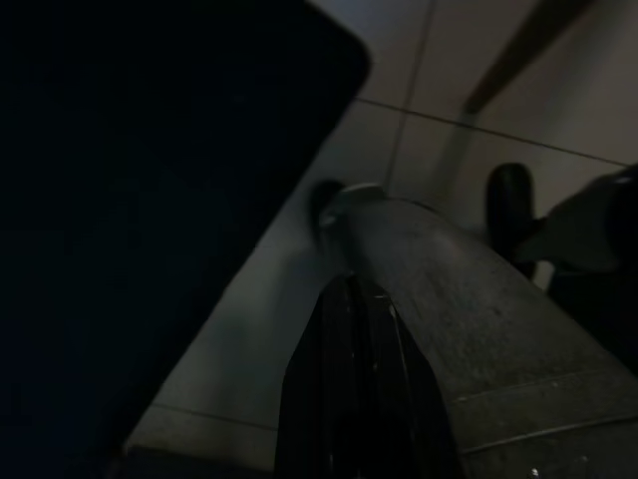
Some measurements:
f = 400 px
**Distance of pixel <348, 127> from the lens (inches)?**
24.6 inches.

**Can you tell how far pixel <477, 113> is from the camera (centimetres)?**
62.3 centimetres.

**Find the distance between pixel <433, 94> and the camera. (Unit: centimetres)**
61.4 centimetres.

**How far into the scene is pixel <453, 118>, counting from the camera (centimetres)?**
62.4 centimetres.

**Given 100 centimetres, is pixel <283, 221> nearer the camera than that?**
Yep.

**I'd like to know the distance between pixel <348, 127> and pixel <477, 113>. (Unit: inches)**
8.0 inches.

